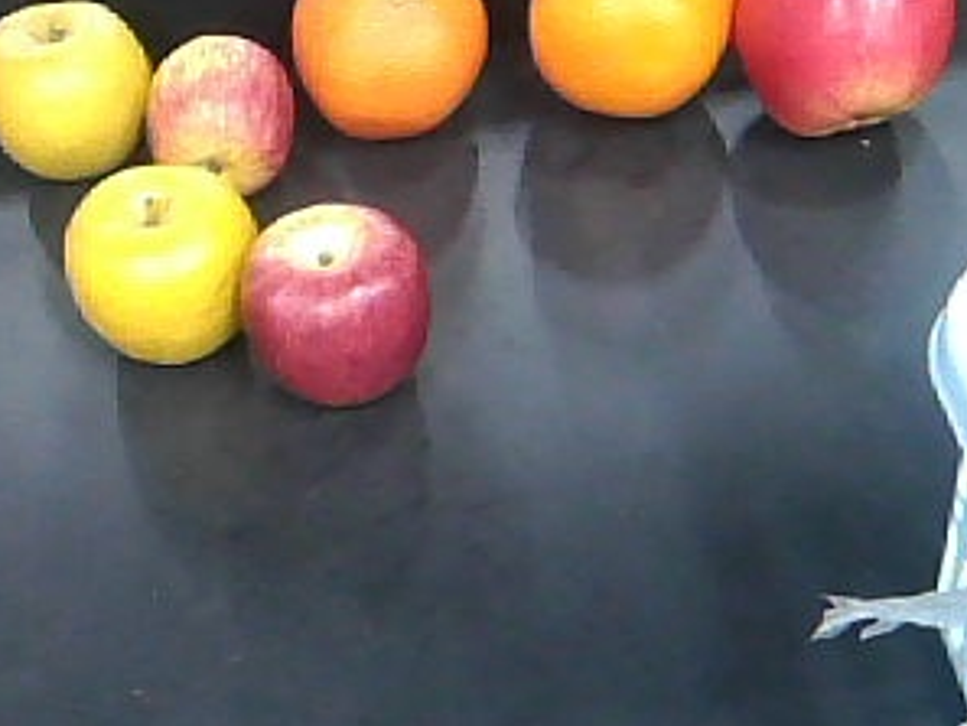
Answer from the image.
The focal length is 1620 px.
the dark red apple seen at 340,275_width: 0.073 meters
